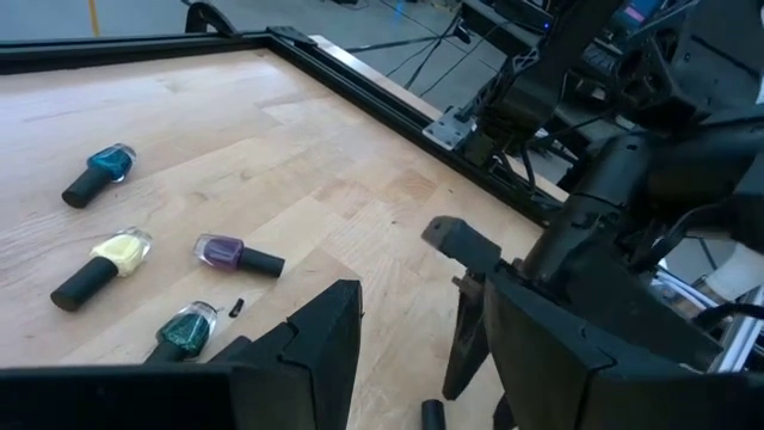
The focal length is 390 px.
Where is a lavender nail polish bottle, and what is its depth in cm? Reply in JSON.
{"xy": [221, 251], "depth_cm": 27.2}
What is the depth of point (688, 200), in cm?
18.3
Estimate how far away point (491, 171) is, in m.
0.551
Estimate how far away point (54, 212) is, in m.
0.257
